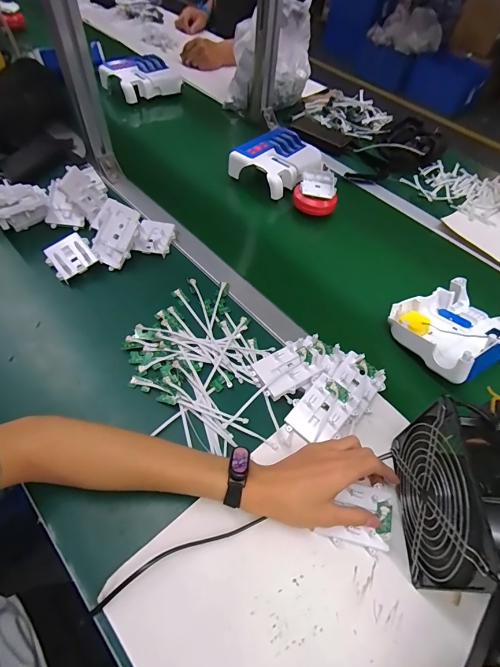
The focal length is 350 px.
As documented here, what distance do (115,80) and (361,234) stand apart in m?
0.738

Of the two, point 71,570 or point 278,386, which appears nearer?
point 71,570

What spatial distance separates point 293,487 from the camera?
353 millimetres

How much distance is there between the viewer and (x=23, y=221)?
0.588 meters

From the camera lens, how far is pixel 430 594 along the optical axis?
0.345 m

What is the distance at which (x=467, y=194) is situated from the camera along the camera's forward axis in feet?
2.552

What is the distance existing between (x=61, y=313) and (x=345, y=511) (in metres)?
0.456

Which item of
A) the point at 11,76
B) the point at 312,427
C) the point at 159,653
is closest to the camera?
the point at 159,653

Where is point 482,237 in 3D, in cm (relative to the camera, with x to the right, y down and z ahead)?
(47.4, -19.5, 69.4)

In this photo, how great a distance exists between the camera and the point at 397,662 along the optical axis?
12.34 inches

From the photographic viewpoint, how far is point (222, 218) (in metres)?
0.777

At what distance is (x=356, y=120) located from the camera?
91.2cm

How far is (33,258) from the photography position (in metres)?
0.564

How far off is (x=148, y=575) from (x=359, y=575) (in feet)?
0.691

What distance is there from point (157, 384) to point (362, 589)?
12.54 inches

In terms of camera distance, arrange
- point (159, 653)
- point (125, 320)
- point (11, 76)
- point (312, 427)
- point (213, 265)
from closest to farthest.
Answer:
point (159, 653)
point (312, 427)
point (125, 320)
point (213, 265)
point (11, 76)

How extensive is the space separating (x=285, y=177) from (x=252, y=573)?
2.178 ft

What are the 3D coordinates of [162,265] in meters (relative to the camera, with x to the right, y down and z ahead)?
(-0.142, -0.111, 0.583)

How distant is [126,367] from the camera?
0.470m

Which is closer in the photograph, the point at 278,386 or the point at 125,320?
the point at 278,386

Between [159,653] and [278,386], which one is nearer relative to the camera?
[159,653]

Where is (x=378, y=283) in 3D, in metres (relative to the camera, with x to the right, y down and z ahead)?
(0.288, -0.110, 0.766)

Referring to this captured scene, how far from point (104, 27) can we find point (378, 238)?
119.1 centimetres
